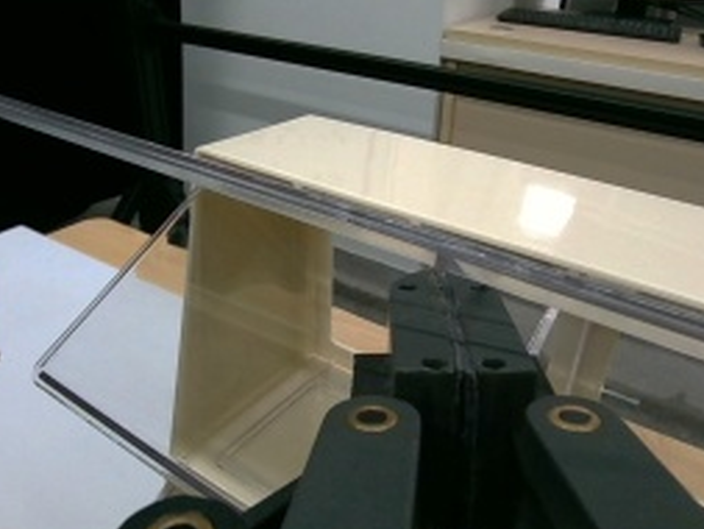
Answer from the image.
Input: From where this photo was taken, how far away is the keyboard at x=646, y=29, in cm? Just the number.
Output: 138.6
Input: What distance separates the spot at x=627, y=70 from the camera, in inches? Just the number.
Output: 46.5
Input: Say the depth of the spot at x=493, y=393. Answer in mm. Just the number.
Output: 78
